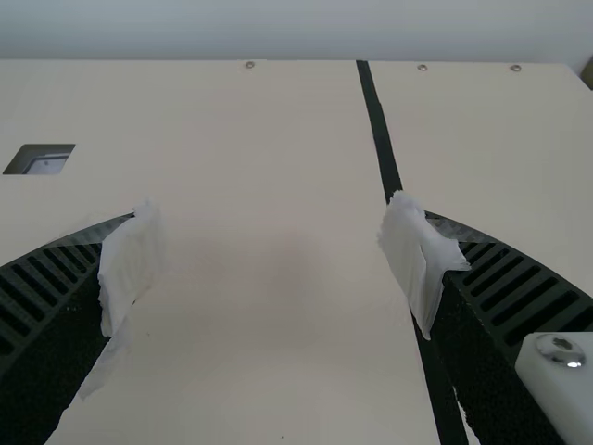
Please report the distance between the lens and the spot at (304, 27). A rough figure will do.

Looks like 0.56 m.

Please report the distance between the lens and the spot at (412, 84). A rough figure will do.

Looks like 0.51 m.

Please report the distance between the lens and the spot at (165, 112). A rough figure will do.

Looks like 0.46 m.

